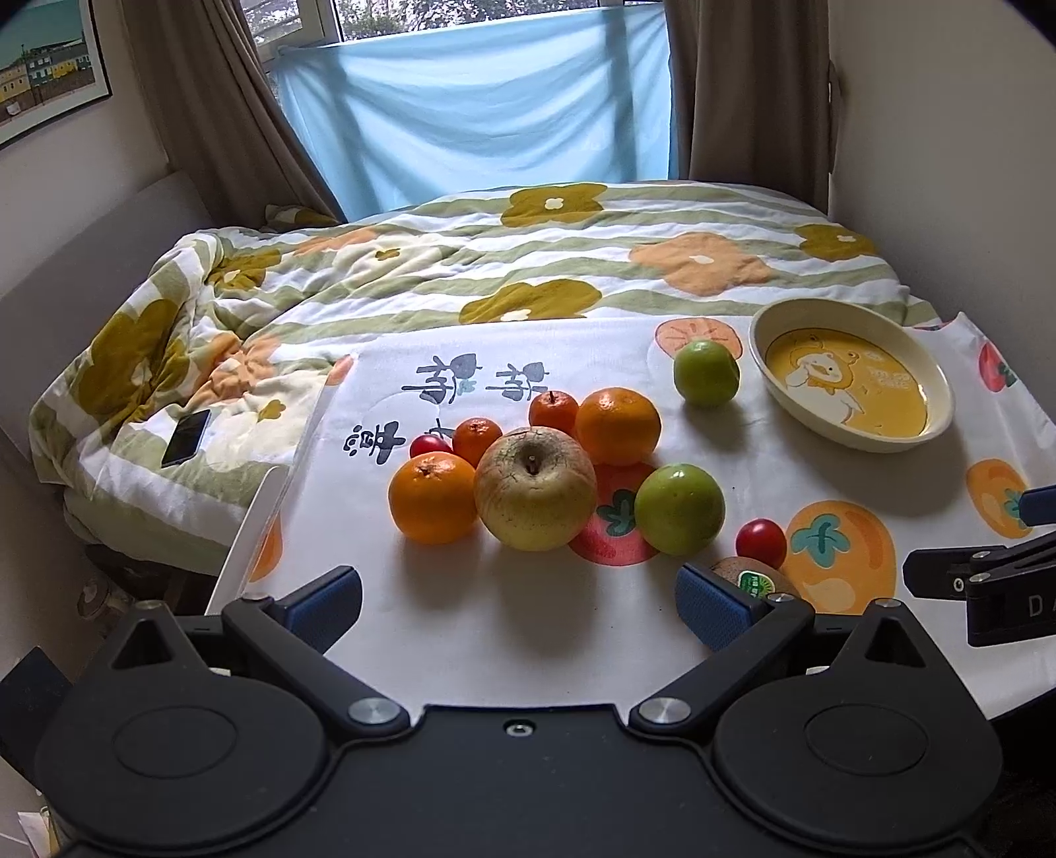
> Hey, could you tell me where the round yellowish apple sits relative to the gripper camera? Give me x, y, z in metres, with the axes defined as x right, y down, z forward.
(0.008, 0.017, 0.263)
